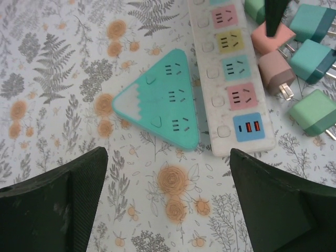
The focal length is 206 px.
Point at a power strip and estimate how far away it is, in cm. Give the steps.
Location: (210, 78)
Opposite edges: (200, 79), (258, 70)
Apparent size = sqrt((258 - 200)**2 + (79 - 70)**2) = 59 px
True size ~ 7.7 cm
Distance from the camera = focal length * true size / apparent size = 206 * 7.7 / 59 = 26.9 cm
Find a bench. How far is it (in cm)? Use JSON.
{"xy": [52, 52], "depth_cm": 41.5}
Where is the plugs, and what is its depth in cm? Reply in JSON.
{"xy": [277, 71], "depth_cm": 25.4}
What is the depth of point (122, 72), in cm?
36.1
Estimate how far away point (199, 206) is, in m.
0.285
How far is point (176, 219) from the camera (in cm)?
29.0
